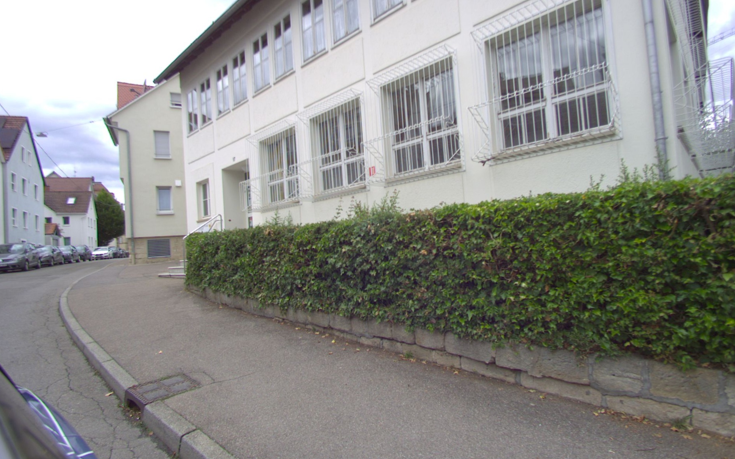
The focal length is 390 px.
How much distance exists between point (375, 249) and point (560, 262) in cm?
188

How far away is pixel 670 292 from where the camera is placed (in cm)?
270

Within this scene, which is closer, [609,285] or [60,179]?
[609,285]

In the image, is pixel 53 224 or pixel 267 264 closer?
pixel 267 264

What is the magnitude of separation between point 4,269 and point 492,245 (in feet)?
83.9

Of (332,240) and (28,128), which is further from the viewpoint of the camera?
(28,128)

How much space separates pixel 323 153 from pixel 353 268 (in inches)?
242

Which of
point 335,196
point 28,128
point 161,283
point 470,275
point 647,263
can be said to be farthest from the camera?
point 28,128

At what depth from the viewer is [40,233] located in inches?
1418

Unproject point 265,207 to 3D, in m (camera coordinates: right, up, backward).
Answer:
(-2.98, 0.63, -11.36)

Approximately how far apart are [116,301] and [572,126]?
858cm

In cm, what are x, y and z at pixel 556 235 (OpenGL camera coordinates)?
(148, -5, -307)

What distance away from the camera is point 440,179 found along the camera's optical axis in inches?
283

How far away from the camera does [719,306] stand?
2.47 meters

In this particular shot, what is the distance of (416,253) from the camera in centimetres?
391

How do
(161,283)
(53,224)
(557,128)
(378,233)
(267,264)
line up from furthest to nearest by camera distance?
(53,224)
(161,283)
(557,128)
(267,264)
(378,233)

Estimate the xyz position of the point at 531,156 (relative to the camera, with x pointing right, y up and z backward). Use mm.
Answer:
(2542, 1099, -6066)

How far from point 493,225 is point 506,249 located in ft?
0.77

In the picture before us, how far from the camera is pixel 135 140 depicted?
65.6ft

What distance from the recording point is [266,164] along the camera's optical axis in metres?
11.6

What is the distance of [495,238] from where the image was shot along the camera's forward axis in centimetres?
338

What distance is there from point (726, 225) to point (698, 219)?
0.13 metres

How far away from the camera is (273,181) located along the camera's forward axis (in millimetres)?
11672
